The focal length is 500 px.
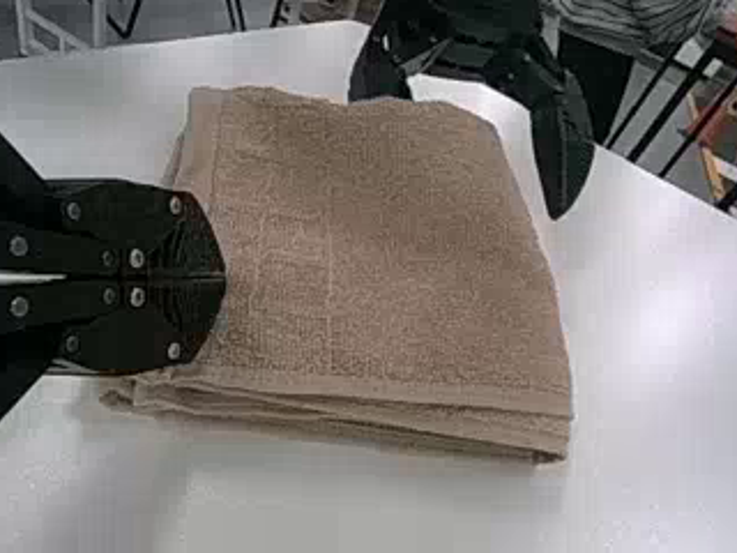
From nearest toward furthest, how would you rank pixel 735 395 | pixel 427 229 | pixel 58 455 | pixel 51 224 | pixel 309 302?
pixel 51 224 → pixel 58 455 → pixel 309 302 → pixel 427 229 → pixel 735 395

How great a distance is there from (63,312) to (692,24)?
1799mm

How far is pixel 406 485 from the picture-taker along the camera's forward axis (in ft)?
0.641

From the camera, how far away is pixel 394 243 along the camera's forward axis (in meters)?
0.235

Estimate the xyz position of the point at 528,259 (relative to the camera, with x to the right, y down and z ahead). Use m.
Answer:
(0.081, -0.009, 0.249)

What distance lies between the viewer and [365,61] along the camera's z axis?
27.8 centimetres

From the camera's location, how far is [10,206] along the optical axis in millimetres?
122

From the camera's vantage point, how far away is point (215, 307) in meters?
0.188

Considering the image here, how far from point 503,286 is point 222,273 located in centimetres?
12.8

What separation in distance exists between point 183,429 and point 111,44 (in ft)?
8.249

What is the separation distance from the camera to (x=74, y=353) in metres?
0.131

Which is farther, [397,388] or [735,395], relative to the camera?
[735,395]

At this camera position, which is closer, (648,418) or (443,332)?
(443,332)

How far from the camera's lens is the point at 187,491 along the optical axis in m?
0.169

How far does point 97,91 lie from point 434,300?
0.892 ft

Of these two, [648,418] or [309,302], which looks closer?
[309,302]

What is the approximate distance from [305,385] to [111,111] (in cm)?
24.4

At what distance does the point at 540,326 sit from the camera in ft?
0.755

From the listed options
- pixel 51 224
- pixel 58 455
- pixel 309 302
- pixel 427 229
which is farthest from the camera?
pixel 427 229

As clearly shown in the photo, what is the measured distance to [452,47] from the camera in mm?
288

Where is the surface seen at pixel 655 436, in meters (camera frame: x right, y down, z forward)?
(0.154, 0.086, 0.259)

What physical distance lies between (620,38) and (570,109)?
5.059 feet

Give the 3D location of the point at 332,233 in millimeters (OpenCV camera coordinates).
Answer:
(-16, -19, 229)
